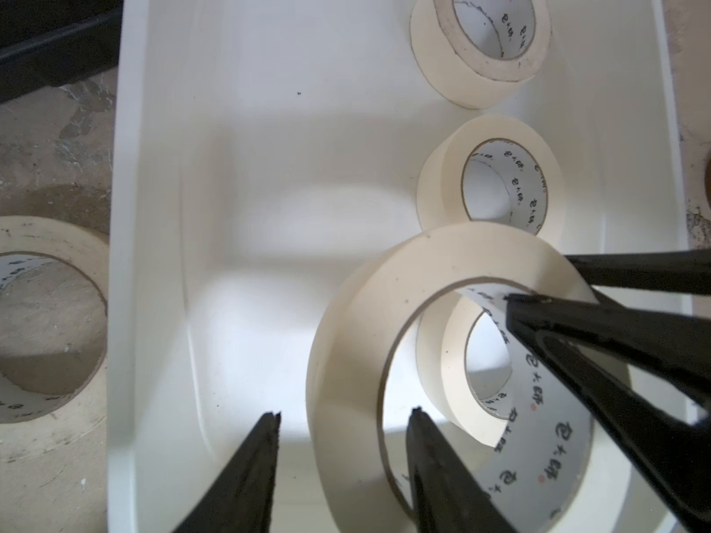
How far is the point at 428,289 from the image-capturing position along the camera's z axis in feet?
0.316

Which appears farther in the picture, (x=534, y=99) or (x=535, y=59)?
(x=534, y=99)

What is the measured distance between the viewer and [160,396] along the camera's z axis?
13.4 cm

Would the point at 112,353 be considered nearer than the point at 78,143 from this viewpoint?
Yes

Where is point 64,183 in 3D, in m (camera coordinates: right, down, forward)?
(-0.188, -0.050, 0.186)

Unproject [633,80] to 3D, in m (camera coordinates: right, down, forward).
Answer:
(0.207, -0.130, 0.226)

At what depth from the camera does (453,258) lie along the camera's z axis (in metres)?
0.100

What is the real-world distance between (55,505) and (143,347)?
0.148m

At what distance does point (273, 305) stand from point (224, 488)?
0.153 meters

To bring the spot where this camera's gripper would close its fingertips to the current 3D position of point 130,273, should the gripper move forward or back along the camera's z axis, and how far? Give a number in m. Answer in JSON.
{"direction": "forward", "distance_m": 0.019}

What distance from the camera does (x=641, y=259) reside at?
10.2cm

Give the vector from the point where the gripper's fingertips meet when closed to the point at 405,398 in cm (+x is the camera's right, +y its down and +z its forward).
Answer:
(4.1, 4.8, 14.0)

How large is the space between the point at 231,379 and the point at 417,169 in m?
0.209

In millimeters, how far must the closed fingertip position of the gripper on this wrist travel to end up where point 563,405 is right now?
85

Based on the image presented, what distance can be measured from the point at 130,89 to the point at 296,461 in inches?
8.70

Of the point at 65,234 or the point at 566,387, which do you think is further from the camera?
the point at 65,234

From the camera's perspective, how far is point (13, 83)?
16.6 cm

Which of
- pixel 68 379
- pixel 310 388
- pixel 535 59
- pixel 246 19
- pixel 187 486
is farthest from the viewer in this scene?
pixel 535 59

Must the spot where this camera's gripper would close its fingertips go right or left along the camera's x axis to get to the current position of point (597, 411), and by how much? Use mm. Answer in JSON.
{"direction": "right", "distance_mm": 79}

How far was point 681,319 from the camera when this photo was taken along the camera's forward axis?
0.076 metres

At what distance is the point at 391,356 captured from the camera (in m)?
0.091

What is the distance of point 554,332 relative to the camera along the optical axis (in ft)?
0.332

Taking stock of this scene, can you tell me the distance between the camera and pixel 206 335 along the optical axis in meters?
0.192

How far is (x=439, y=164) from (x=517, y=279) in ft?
0.454

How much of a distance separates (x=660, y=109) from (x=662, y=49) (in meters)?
0.041

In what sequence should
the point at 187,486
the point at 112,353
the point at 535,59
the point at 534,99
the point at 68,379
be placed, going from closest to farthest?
the point at 112,353 < the point at 187,486 < the point at 68,379 < the point at 535,59 < the point at 534,99

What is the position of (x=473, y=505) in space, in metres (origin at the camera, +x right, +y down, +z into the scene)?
(0.024, 0.046, 0.062)
